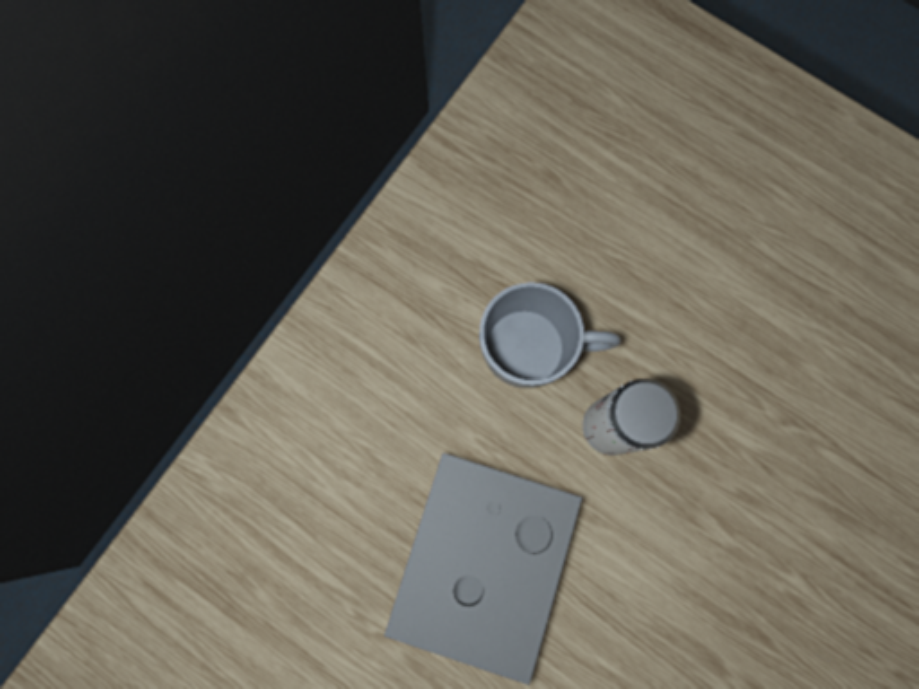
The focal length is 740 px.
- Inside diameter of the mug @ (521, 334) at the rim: 3.2 inches
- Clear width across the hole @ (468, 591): 1.0 inches
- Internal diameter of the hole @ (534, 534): 1.3 inches
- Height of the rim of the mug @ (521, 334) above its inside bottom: 2.7 inches
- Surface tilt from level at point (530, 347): 0°
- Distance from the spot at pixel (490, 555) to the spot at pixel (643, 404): 7.5 inches
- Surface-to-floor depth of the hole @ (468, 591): 0.7 inches
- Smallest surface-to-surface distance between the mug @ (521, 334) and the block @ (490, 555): 2.9 inches
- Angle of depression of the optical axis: 79°
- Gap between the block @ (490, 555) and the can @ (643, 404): 1.8 inches
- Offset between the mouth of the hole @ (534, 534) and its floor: 0.5 inches
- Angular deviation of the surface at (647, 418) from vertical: 90°
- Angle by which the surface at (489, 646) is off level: 0°
